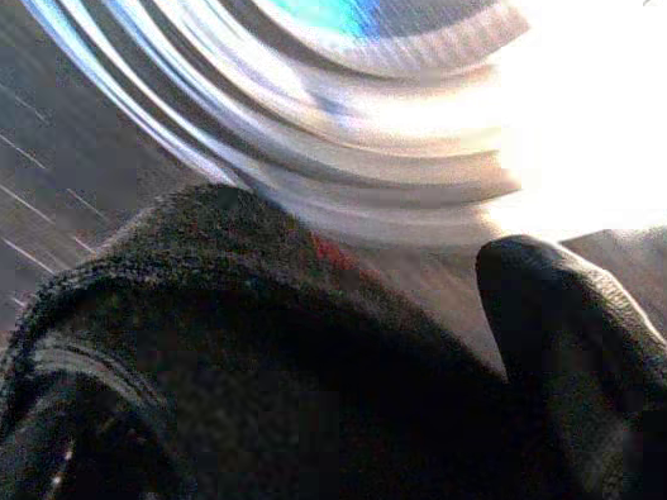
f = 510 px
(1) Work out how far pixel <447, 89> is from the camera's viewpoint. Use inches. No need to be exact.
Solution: Depth: 15 inches.
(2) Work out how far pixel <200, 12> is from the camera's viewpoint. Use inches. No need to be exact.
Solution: Depth: 16 inches.
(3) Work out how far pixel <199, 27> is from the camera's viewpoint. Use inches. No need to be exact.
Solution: Depth: 16 inches.
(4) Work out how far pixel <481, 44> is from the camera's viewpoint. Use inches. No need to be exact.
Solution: Depth: 14 inches.
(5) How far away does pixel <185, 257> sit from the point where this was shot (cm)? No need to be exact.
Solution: Estimated at 6 centimetres.
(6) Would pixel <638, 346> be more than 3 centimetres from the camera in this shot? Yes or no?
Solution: yes
